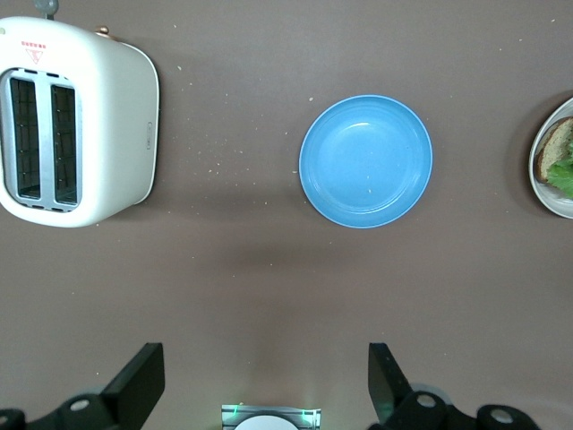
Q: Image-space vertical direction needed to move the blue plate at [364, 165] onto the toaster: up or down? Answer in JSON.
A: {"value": "up"}
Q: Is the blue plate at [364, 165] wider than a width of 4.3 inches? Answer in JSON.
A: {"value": true}
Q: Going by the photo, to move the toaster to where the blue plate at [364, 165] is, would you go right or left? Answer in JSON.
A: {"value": "right"}
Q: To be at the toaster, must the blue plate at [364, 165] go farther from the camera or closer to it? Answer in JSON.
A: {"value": "closer"}
